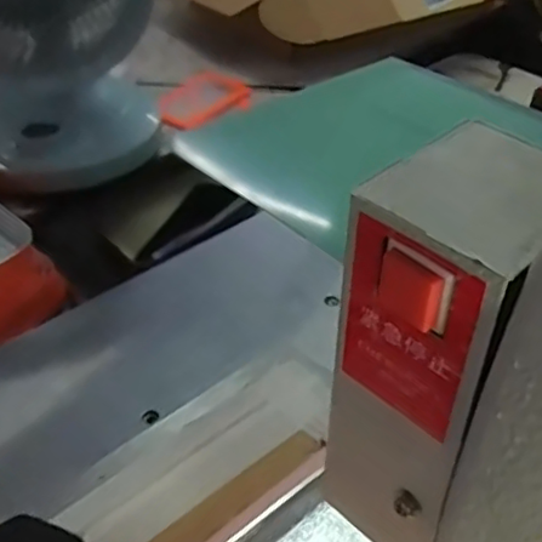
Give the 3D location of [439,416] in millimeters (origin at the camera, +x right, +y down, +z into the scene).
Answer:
(42, 36, 181)

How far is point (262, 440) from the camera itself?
40.4 centimetres

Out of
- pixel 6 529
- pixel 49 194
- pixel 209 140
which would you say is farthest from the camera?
pixel 209 140

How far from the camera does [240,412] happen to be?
0.414 metres

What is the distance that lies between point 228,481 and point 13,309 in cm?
24.0

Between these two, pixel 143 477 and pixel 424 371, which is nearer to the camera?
pixel 424 371

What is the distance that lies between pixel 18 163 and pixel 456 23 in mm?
635

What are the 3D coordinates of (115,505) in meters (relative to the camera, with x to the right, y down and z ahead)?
(-0.077, 0.117, 0.374)

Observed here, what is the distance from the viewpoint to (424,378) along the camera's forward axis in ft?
0.587

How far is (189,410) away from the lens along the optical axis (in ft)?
1.366

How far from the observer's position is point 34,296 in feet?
1.827

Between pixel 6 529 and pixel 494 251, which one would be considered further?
pixel 6 529

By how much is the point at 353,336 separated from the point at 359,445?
0.044 metres

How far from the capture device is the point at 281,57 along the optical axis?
35.06 inches

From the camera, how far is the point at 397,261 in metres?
0.168

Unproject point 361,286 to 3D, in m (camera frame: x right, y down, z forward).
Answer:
(0.022, 0.004, 0.180)

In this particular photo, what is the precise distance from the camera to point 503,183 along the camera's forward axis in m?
0.169

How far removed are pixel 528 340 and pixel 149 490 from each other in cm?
27.8

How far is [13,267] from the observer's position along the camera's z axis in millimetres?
531

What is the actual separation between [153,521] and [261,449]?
68mm

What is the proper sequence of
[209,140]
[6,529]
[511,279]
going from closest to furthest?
[511,279]
[6,529]
[209,140]

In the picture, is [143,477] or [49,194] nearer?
[143,477]
